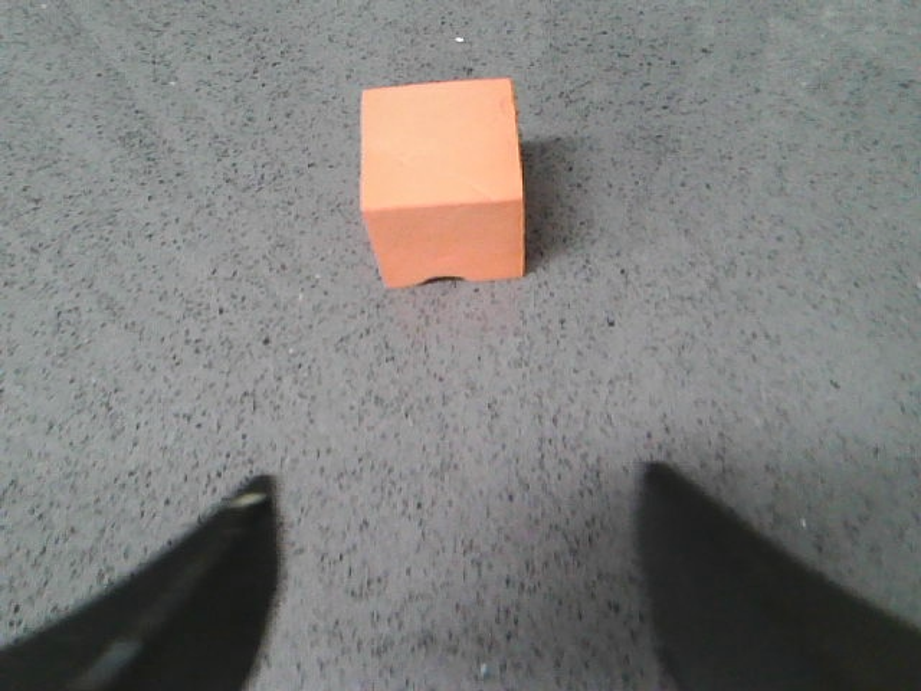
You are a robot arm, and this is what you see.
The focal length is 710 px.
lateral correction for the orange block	0.9 cm to the left
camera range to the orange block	26.6 cm
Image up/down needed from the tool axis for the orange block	up
